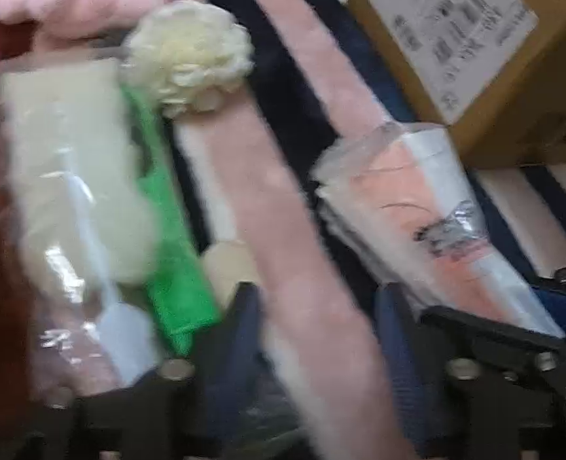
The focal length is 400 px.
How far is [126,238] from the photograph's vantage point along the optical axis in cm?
10.5

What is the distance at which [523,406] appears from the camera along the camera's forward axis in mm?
66

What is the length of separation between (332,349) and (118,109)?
110 millimetres

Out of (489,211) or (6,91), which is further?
(489,211)

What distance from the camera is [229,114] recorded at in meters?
0.175

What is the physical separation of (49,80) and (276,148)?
0.099m

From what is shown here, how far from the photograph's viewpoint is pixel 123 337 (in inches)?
3.78

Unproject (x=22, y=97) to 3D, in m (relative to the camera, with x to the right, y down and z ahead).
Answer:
(-0.090, -0.042, 0.110)

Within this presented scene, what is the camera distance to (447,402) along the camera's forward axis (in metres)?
0.073

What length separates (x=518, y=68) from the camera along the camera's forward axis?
5.30 inches

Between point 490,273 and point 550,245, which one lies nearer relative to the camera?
point 490,273

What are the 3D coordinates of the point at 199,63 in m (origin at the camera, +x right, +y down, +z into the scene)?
(-0.036, -0.068, 0.153)

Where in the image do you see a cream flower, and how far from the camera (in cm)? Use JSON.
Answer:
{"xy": [188, 55], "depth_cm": 15.2}

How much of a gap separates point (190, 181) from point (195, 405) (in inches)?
3.85

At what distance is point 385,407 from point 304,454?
33mm

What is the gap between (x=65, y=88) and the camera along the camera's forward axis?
117 mm

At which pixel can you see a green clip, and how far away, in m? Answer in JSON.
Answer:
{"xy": [180, 274], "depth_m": 0.112}

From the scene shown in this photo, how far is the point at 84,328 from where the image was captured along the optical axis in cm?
9.7

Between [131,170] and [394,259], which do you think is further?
[394,259]
